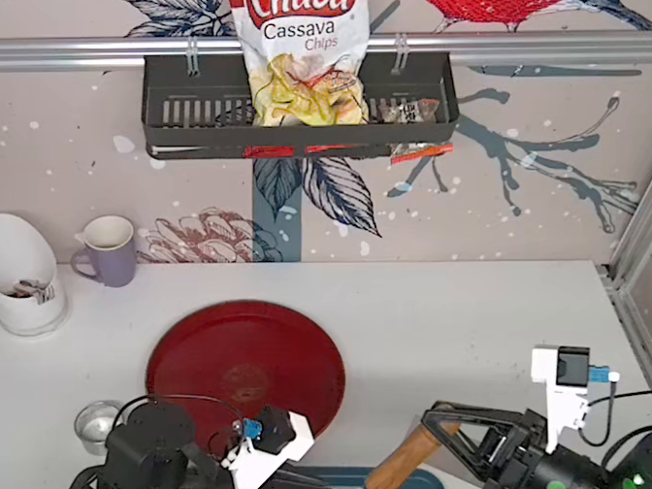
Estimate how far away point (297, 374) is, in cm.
110.6
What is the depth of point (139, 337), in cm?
114.1
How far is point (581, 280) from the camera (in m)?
1.230
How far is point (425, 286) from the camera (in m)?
1.231
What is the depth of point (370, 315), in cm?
117.8
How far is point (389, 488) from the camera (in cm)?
68.9
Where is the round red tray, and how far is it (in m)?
(221, 364), 1.112 m
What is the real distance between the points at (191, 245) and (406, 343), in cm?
41.1
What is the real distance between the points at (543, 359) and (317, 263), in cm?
67.7
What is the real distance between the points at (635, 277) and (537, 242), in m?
0.188
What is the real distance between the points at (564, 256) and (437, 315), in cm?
28.0
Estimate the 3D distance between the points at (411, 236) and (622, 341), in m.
0.382
